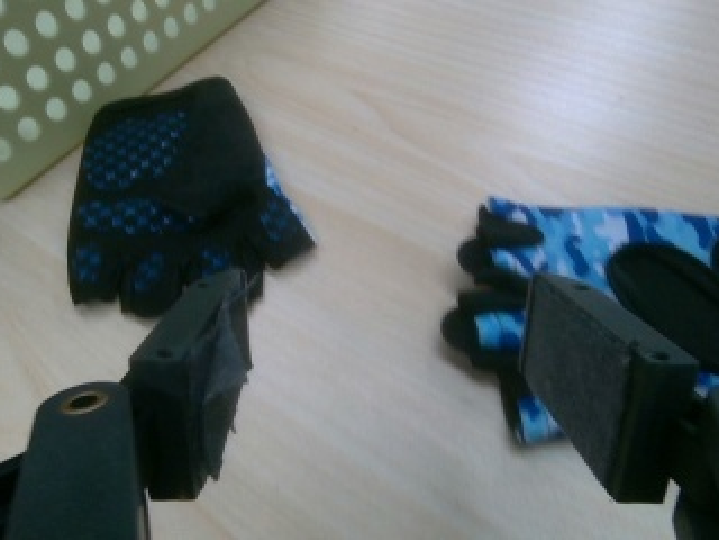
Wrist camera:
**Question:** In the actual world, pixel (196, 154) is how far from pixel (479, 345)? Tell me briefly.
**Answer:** distance from pixel (196, 154) to pixel (479, 345) is roughly 13.8 cm

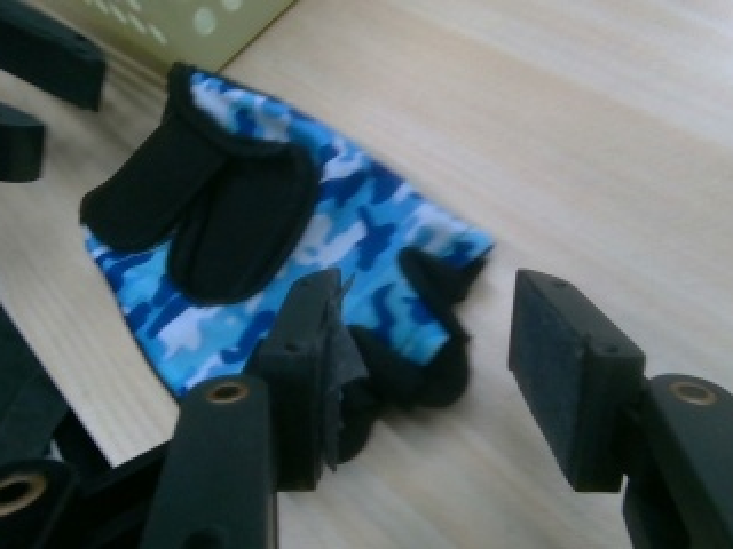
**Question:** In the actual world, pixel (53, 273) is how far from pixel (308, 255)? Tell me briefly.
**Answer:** distance from pixel (53, 273) to pixel (308, 255) is roughly 10.9 cm

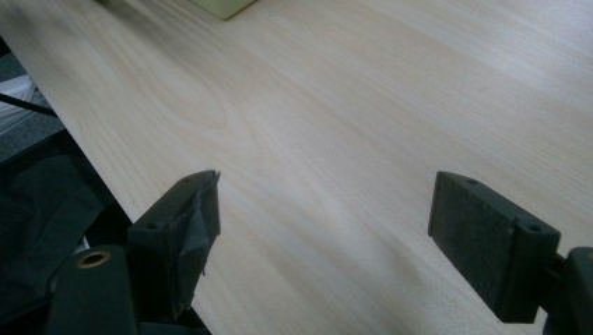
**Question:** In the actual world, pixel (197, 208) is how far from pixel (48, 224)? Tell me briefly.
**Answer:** distance from pixel (197, 208) to pixel (48, 224) is roughly 23.8 cm

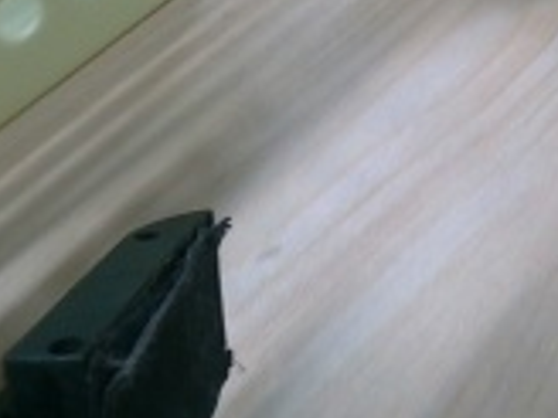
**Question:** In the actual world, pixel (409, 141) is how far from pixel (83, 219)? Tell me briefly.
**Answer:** distance from pixel (409, 141) to pixel (83, 219) is roughly 6.2 cm

